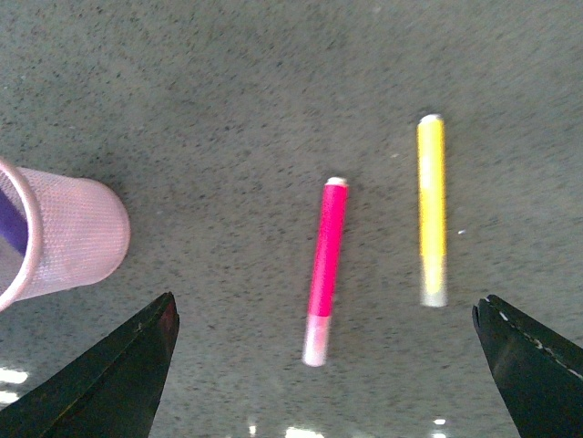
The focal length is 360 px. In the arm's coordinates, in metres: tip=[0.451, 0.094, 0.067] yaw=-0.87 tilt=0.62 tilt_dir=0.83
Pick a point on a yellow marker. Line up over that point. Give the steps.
Yellow marker: pixel (430, 130)
Spot straight below the gripper: (322, 275)
Gap right in the image ≈ 0.073 m
Gap up in the image ≈ 0.101 m
Image right, in the arm's axes = (cos(yaw), sin(yaw)) = (cos(-0.87), sin(-0.87)) = (0.645, -0.764)
Image up, in the arm's axes = (-sin(yaw), cos(yaw)) = (0.764, 0.645)
Move = gap right × image right + gap up × image up = 0.073 × (0.645, -0.764) + 0.101 × (0.764, 0.645) = (0.124, 0.009) m
Target = tip + move = (0.451, 0.094) + (0.124, 0.009) = (0.575, 0.103) m
Distance to move = √(0.124² + 0.009²) = 0.124 m
Lined up already (within 0.02 m)? 0.124 ≥ 0.02, so no
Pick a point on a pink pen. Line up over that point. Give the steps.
Pink pen: pixel (334, 195)
Spot straight below the gripper: (322, 275)
Gap right in the image ≈ 0.007 m
Gap up in the image ≈ 0.055 m
Image right, in the arm's axes = (cos(yaw), sin(yaw)) = (cos(-0.87), sin(-0.87)) = (0.645, -0.764)
Image up, in the arm's axes = (-sin(yaw), cos(yaw)) = (0.764, 0.645)
Move = gap right × image right + gap up × image up = 0.007 × (0.645, -0.764) + 0.055 × (0.764, 0.645) = (0.047, 0.030) m
Target = tip + move = (0.451, 0.094) + (0.047, 0.030) = (0.498, 0.124) m
Distance to move = √(0.047² + 0.030²) = 0.056 m
Lined up already (within 0.02 m)? 0.056 ≥ 0.02, so no
